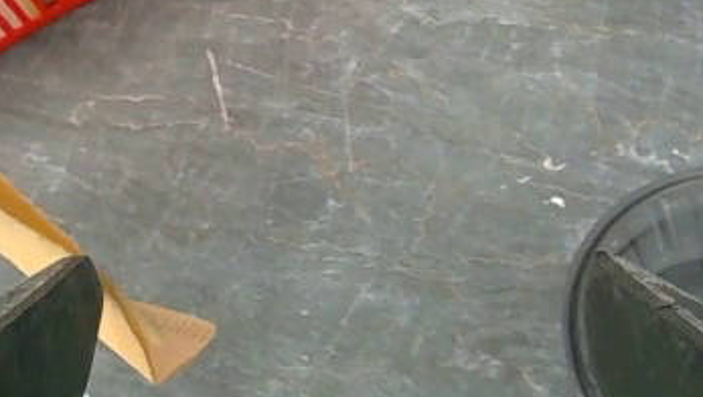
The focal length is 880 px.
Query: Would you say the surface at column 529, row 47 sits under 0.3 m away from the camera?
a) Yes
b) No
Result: b
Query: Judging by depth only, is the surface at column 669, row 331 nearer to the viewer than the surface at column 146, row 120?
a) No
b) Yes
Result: b
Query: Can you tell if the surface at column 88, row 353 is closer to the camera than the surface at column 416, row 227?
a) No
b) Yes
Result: b
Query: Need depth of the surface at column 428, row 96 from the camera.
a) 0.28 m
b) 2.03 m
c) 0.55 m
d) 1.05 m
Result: c
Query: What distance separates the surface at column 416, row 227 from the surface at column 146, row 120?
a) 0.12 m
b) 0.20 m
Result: b
